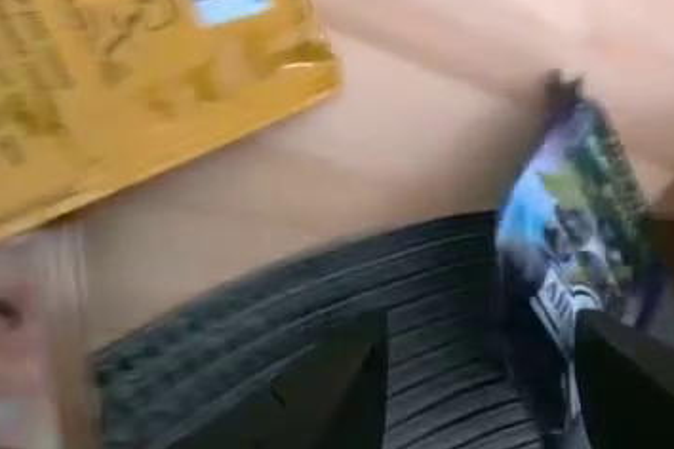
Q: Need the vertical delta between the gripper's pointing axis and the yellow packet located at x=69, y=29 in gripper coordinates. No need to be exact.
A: 5cm up.
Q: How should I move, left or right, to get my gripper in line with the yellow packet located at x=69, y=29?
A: Left.
